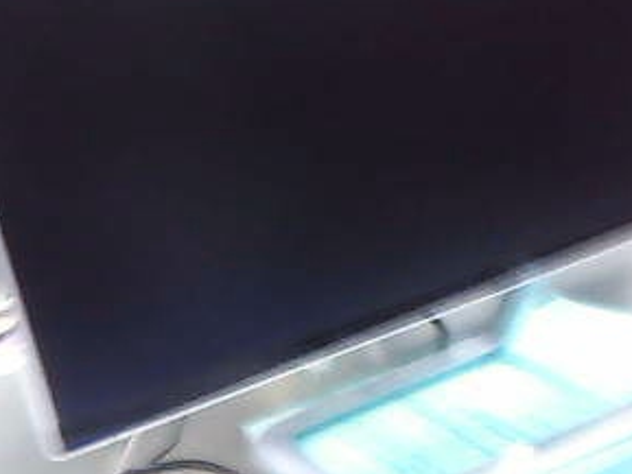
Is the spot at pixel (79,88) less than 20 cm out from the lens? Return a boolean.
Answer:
False
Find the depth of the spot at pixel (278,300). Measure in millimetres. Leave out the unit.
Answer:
481
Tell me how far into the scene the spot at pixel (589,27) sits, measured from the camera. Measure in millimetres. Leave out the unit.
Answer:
541
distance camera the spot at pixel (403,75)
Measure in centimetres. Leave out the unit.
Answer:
49.3
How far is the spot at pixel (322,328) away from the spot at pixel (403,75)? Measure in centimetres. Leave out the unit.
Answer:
12.7
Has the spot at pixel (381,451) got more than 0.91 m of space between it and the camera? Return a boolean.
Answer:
False
